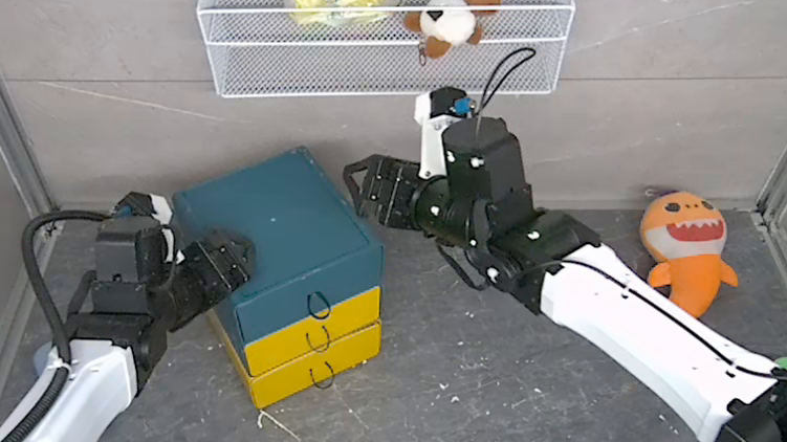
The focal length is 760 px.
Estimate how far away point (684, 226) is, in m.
1.092
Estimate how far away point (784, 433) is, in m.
0.566
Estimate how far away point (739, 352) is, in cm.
54.7
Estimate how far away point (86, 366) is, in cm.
60.0
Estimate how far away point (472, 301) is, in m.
1.115
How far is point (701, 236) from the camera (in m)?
1.089
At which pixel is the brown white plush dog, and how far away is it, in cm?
(445, 22), 87.3 cm
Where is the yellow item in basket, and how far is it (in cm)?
(312, 1), 85.5 cm
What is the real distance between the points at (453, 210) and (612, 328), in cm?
19.4
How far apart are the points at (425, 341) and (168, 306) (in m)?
0.432
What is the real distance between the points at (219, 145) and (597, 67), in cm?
56.8
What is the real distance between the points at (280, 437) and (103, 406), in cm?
41.6
